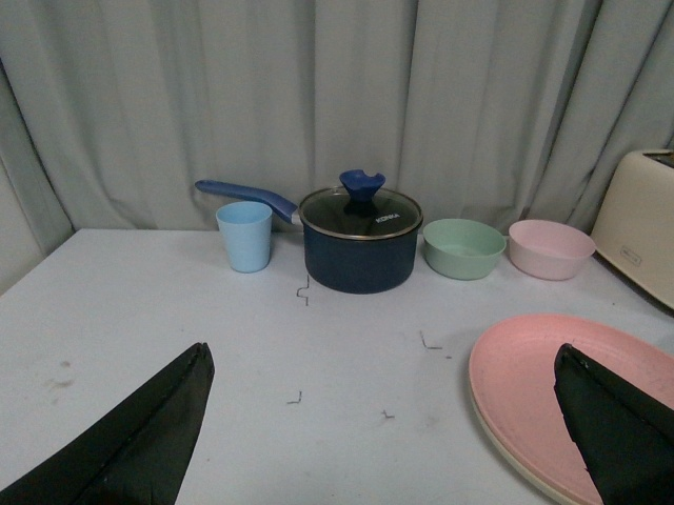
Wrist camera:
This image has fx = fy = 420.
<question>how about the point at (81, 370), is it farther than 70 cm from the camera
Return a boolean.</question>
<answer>false</answer>
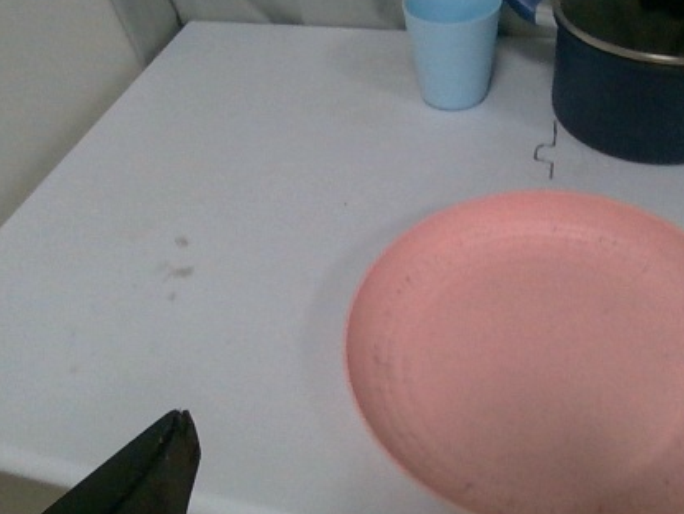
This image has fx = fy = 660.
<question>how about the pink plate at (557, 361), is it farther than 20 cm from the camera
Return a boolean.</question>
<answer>true</answer>
